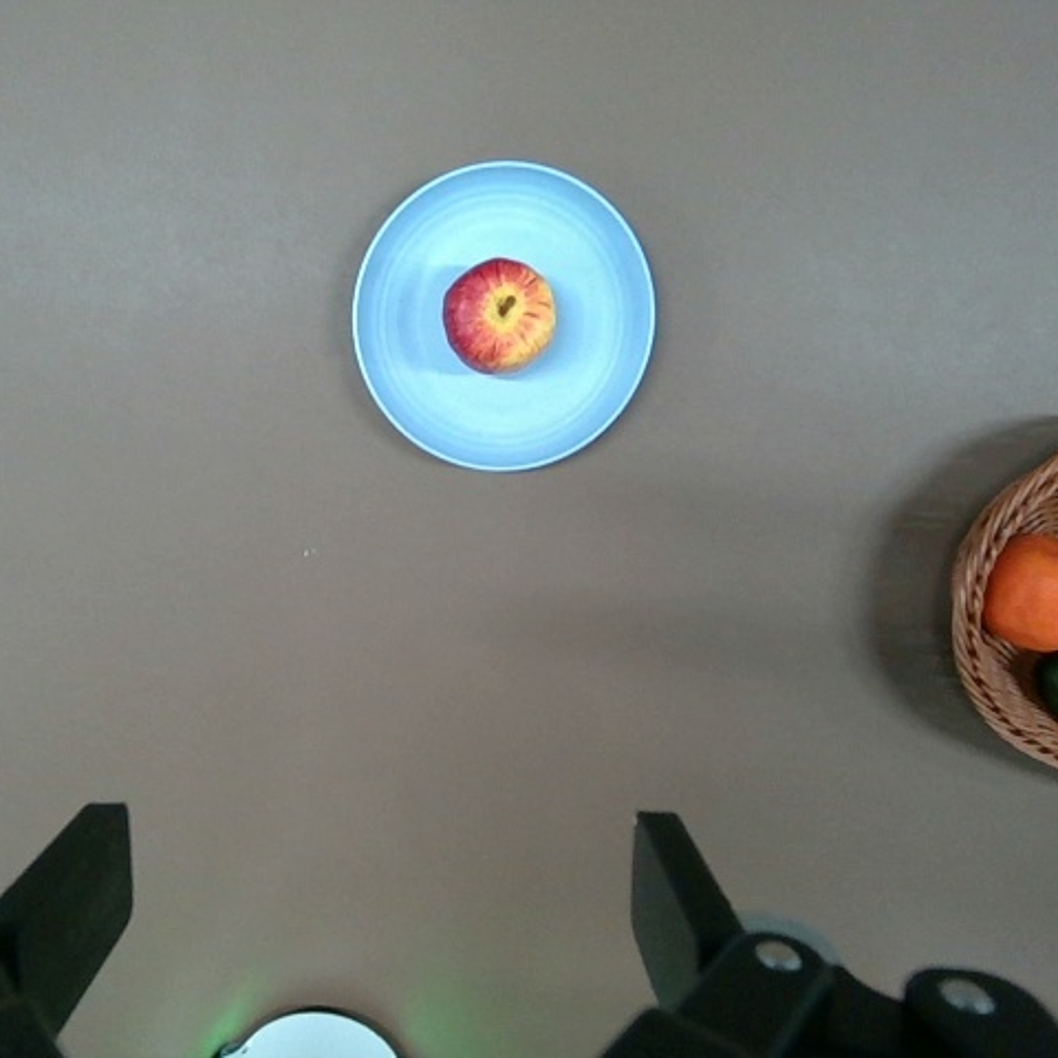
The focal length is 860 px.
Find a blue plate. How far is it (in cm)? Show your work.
Position in the image: (534, 214)
Endpoints: (503, 162), (503, 470)
Apparent size = 470 - 162 = 308 px
True size ≈ 19.9 cm
Depth = focal length * true size / apparent size = 860 * 19.9 / 308 = 55.6 cm
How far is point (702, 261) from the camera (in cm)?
57.6
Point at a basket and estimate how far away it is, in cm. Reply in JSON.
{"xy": [1054, 497], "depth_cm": 58.2}
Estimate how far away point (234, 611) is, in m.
0.64
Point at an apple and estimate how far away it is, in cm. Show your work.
Position in the image: (501, 309)
Endpoints: (499, 258), (499, 373)
Apparent size = 373 - 258 = 115 px
True size ≈ 6.8 cm
Depth = focal length * true size / apparent size = 860 * 6.8 / 115 = 50.9 cm
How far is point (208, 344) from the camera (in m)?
0.59
